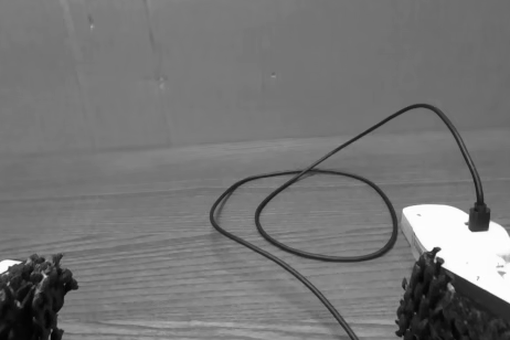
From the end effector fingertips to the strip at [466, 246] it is 25.6 cm.
